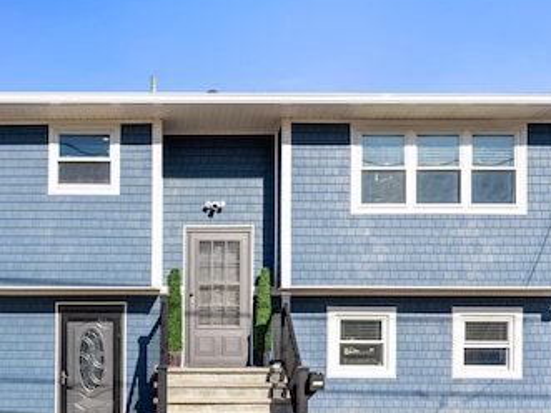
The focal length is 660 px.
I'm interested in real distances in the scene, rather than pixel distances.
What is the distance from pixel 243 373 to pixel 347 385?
190cm

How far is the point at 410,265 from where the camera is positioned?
35.2 feet

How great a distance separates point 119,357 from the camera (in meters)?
10.2

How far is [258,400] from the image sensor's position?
921cm

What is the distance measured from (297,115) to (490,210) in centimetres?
339

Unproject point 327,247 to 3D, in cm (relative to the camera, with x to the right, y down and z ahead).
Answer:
(79, 65, 1059)

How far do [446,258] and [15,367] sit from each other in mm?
7076

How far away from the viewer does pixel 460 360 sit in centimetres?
1107

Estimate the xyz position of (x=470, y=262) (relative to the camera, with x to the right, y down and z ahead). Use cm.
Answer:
(300, 90, 1088)

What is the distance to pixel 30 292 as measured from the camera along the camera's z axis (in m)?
9.98

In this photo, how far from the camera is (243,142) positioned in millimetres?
11375

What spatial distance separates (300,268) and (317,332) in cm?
115

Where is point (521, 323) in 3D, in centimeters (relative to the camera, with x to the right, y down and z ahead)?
(394, 193, 1129)

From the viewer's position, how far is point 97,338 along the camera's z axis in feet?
33.7

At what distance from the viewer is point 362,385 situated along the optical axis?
35.2 ft

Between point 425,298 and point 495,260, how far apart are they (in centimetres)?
120

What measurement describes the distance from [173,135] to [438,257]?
4.70m

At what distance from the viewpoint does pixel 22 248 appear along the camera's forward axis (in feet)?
32.4
